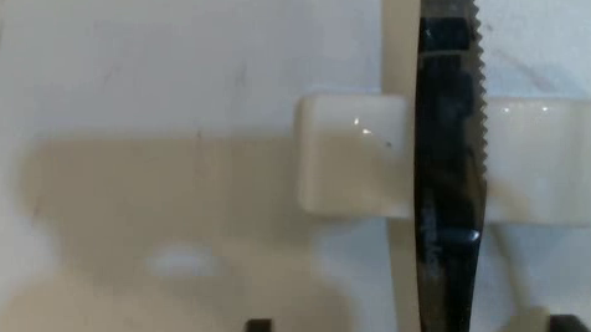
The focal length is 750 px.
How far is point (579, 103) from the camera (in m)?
0.185
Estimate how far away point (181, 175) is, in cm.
21.0
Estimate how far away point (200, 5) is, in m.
0.205
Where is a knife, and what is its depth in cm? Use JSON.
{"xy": [450, 190], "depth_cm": 18.6}
